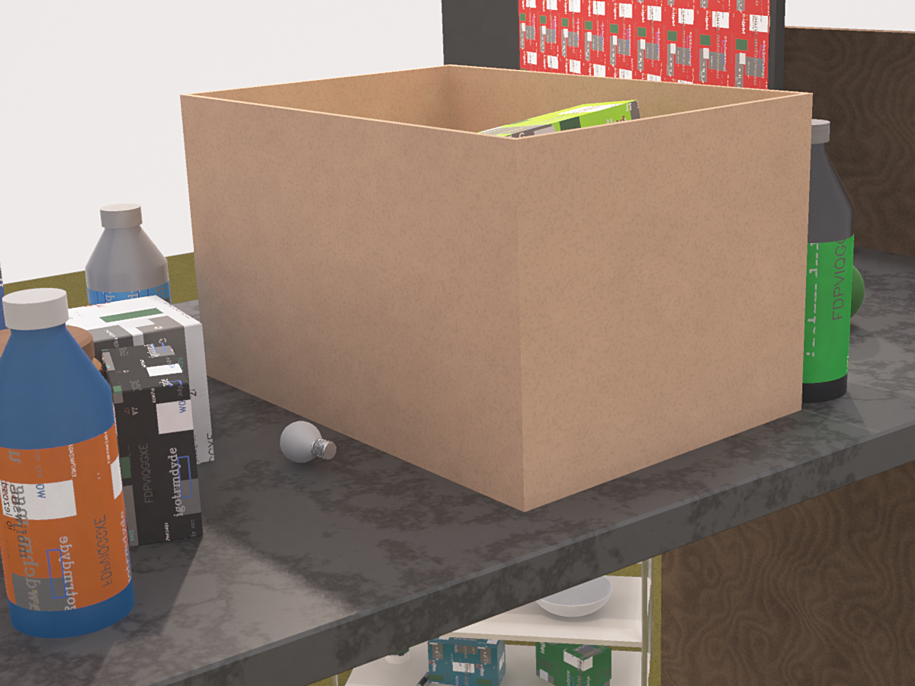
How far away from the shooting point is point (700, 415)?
916mm

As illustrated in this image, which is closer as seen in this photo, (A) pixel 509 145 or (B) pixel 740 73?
(A) pixel 509 145

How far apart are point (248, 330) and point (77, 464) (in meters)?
0.372

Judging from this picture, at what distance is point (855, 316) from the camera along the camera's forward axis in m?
1.210

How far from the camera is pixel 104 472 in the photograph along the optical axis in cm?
69.4

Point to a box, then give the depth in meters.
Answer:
(154, 443), 0.790 meters

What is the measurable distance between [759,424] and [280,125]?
0.384 metres

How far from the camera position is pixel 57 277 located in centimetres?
562.5

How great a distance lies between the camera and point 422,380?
884 mm

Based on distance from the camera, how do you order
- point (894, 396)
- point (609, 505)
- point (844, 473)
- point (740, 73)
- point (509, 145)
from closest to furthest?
point (509, 145), point (609, 505), point (844, 473), point (894, 396), point (740, 73)

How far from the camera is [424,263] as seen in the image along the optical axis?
857mm

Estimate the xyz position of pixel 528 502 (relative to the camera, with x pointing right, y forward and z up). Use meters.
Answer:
(0.042, 0.831, -0.094)

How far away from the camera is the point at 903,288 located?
1295 mm

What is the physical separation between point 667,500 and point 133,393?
1.042ft

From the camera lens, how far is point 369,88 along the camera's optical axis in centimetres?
115.5

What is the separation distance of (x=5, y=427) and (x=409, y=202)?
0.956ft

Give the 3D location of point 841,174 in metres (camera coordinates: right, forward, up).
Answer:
(0.400, 1.465, 0.176)

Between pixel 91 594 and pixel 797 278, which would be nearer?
pixel 91 594
